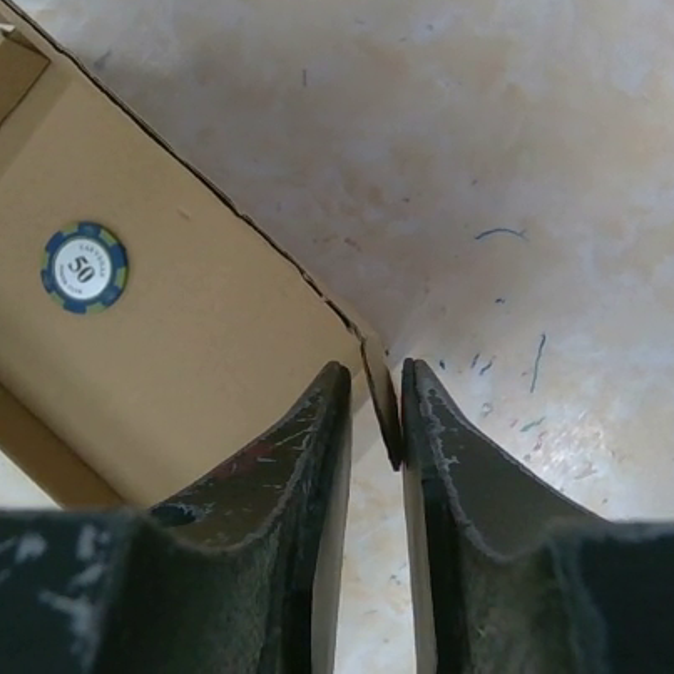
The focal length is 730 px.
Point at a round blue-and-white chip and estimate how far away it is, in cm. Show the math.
Location: (86, 260)
Opposite edges: (53, 236), (116, 300)
Size in the image = √((116 - 53)² + (300 - 236)²) = 90 px
Real size ≈ 4.0 cm
Distance = focal length · real size / size in the image = 730 · 4.0 / 90 = 32.4 cm
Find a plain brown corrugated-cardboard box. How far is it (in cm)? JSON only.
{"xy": [121, 393], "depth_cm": 31.7}
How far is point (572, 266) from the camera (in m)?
0.293
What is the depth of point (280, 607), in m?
0.057
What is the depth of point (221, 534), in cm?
6.7
